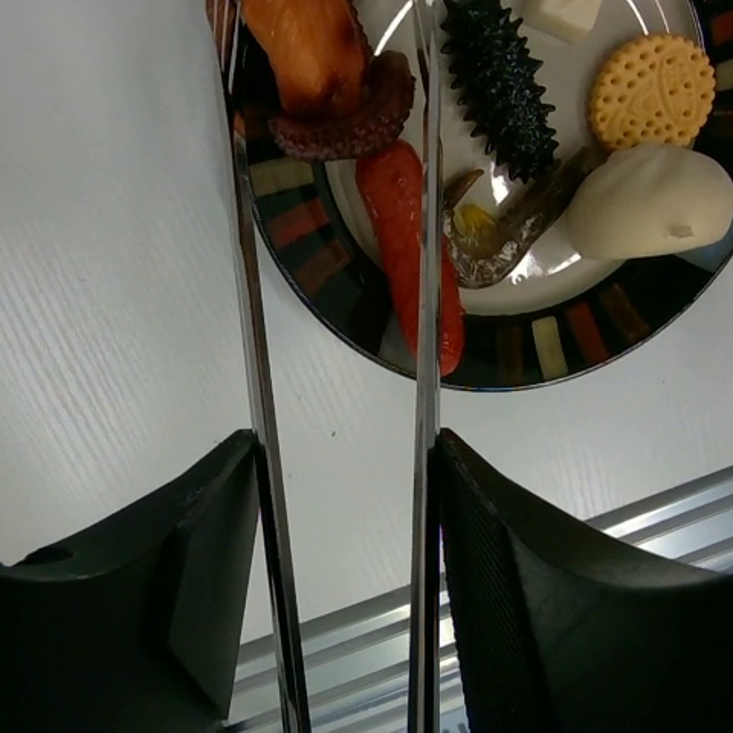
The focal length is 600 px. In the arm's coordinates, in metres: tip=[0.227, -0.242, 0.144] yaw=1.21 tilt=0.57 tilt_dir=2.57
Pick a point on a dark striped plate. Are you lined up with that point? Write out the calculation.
Dark striped plate: pixel (561, 344)
Going straight down, the gripper lands at: (307, 322)
Offset right in the image ≈ 0.114 m
Offset up in the image ≈ -0.009 m
Image right, in the arm's axes = (cos(yaw), sin(yaw)) = (cos(1.21), sin(1.21)) = (0.353, 0.936)
Image up, in the arm's axes = (-sin(yaw), cos(yaw)) = (-0.936, 0.353)
Move = offset right × image right + offset up × image up = 0.114 × (0.353, 0.936) + (-0.009) × (-0.936, 0.353) = (0.049, 0.104) m
Target = tip + move = (0.227, -0.242) + (0.049, 0.104) = (0.276, -0.138) m
Length of the move = √(0.049² + 0.104²) = 0.115 m
Lined up (within 0.02 m)? 0.115 ≥ 0.02, so no
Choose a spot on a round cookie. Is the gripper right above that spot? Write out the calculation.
Round cookie: pixel (652, 92)
Going straight down, the gripper lands at: (307, 322)
Offset right in the image ≈ 0.138 m
Offset up in the image ≈ 0.095 m
Image right, in the arm's axes = (cos(yaw), sin(yaw)) = (cos(1.21), sin(1.21)) = (0.353, 0.936)
Image up, in the arm's axes = (-sin(yaw), cos(yaw)) = (-0.936, 0.353)
Move = offset right × image right + offset up × image up = 0.138 × (0.353, 0.936) + 0.095 × (-0.936, 0.353) = (-0.040, 0.163) m
Target = tip + move = (0.227, -0.242) + (-0.040, 0.163) = (0.187, -0.079) m
Length of the move = √((-0.040)² + 0.163²) = 0.168 m
Lined up (within 0.02 m)? 0.168 ≥ 0.02, so no
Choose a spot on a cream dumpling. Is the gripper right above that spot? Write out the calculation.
Cream dumpling: pixel (652, 199)
Going straight down, the gripper lands at: (307, 322)
Offset right in the image ≈ 0.119 m
Offset up in the image ≈ 0.056 m
Image right, in the arm's axes = (cos(yaw), sin(yaw)) = (cos(1.21), sin(1.21)) = (0.353, 0.936)
Image up, in the arm's axes = (-sin(yaw), cos(yaw)) = (-0.936, 0.353)
Move = offset right × image right + offset up × image up = 0.119 × (0.353, 0.936) + 0.056 × (-0.936, 0.353) = (-0.010, 0.131) m
Target = tip + move = (0.227, -0.242) + (-0.010, 0.131) = (0.217, -0.111) m
Length of the move = √((-0.010)² + 0.131²) = 0.131 m
Lined up (within 0.02 m)? 0.131 ≥ 0.02, so no
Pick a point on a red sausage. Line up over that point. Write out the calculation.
Red sausage: pixel (408, 229)
Going straight down, the gripper lands at: (307, 322)
Offset right in the image ≈ 0.038 m
Offset up in the image ≈ 0.044 m
Image right, in the arm's axes = (cos(yaw), sin(yaw)) = (cos(1.21), sin(1.21)) = (0.353, 0.936)
Image up, in the arm's axes = (-sin(yaw), cos(yaw)) = (-0.936, 0.353)
Move = offset right × image right + offset up × image up = 0.038 × (0.353, 0.936) + 0.044 × (-0.936, 0.353) = (-0.028, 0.051) m
Target = tip + move = (0.227, -0.242) + (-0.028, 0.051) = (0.199, -0.191) m
Length of the move = √((-0.028)² + 0.051²) = 0.058 m
Lined up to begin with (within 0.02 m)? 0.058 ≥ 0.02, so no
